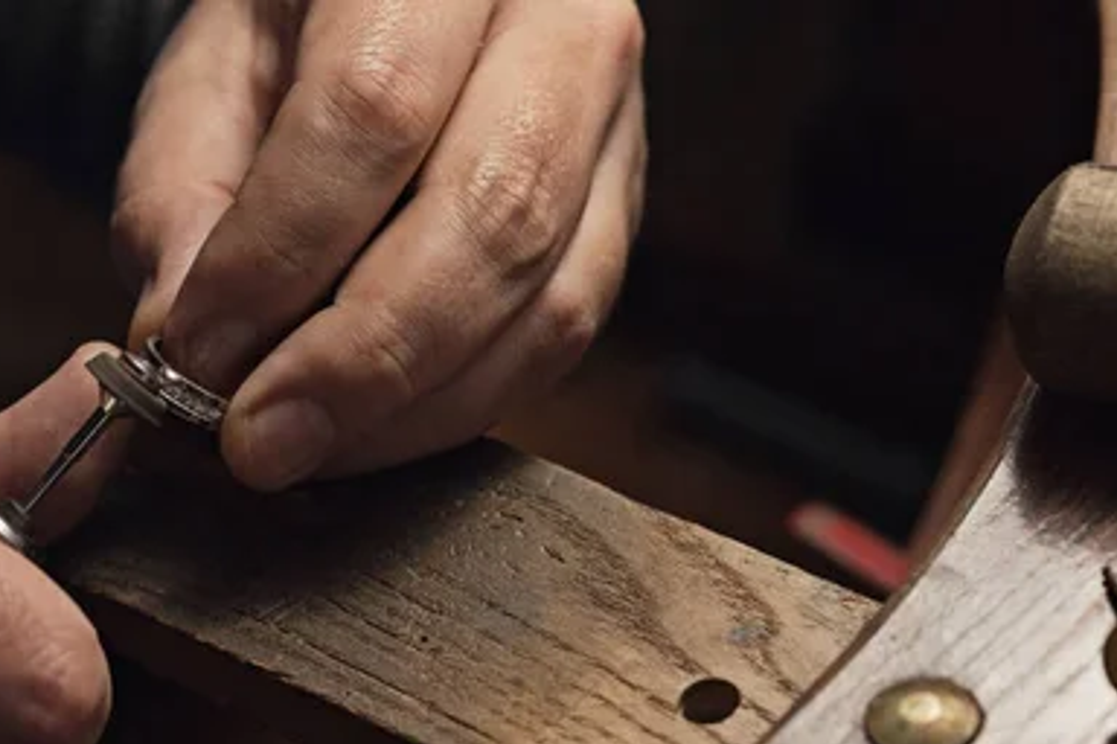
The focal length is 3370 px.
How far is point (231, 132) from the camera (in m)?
0.608
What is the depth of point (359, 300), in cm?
54.7
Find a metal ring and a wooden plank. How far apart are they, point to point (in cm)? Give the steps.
Metal ring: at (178, 387), depth ≈ 55.3 cm
Wooden plank: at (466, 623), depth ≈ 54.5 cm
Difference across the image ≈ 6.1 cm
Depth difference = 55.3 − 54.5 = 0.8 cm
Total distance = √(difference across the image² + depth difference²) = √(6.1² + 0.8²) = 6.2 cm
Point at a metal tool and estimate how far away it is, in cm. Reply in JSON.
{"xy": [117, 402], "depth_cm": 55.2}
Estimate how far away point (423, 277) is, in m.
0.551
